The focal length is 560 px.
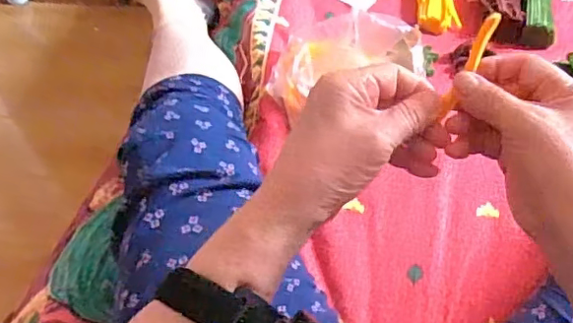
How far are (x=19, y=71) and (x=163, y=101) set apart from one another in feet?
5.871

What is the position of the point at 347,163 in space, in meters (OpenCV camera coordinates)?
(0.034, 0.001, 0.309)

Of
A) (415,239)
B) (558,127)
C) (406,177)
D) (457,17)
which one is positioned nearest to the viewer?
(558,127)

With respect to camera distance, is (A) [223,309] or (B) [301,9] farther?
(B) [301,9]

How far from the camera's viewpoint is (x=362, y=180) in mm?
313

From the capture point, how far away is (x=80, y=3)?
2.020 m

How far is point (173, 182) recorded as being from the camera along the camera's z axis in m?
0.564

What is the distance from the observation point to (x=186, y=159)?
58.0 cm

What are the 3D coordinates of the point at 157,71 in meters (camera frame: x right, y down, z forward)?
(-0.173, -0.123, 0.800)

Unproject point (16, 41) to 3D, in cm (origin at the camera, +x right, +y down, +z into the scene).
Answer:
(-94.1, -42.4, 214.3)

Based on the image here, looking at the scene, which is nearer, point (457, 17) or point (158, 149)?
point (158, 149)

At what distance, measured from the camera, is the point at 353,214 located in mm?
652

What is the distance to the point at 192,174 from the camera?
1.872ft

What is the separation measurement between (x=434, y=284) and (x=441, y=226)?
7.5 centimetres

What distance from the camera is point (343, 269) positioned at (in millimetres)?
608

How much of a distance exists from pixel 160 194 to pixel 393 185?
279mm

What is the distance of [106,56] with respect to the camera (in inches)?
83.80

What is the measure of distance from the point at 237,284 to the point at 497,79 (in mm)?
195

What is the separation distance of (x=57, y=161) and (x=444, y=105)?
2.227 metres

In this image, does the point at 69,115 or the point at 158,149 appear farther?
the point at 69,115

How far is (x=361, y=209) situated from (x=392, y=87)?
333 millimetres

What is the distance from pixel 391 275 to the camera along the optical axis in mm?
598

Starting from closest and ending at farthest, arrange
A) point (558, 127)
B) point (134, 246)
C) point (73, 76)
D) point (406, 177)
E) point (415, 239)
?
1. point (558, 127)
2. point (134, 246)
3. point (415, 239)
4. point (406, 177)
5. point (73, 76)
